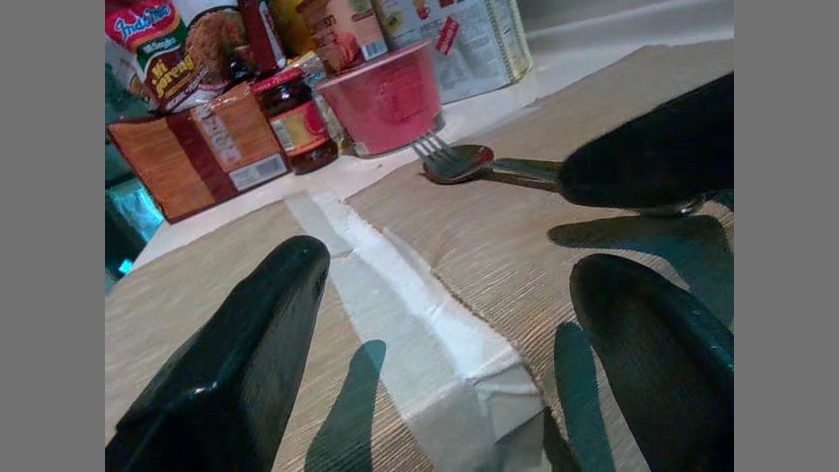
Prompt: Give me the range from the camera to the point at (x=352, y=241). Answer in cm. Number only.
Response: 24.6

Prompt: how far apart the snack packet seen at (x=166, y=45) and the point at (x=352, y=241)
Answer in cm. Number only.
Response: 35.8

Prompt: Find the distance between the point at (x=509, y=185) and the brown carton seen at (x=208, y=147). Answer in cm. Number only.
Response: 38.2

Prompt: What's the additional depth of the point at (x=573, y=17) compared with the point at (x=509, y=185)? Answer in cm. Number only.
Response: 25.1

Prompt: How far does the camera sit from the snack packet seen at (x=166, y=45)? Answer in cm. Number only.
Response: 42.5

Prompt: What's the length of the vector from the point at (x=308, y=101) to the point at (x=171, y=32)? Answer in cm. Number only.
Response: 15.9

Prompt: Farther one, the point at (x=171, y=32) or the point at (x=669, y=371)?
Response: point at (x=171, y=32)

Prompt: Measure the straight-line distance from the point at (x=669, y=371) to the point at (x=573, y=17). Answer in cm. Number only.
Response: 52.8

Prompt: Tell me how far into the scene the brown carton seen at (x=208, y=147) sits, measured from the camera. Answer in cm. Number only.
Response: 45.9

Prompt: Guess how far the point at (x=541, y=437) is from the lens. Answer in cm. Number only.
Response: 15.0

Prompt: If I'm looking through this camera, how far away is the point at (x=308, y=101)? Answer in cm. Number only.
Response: 44.2

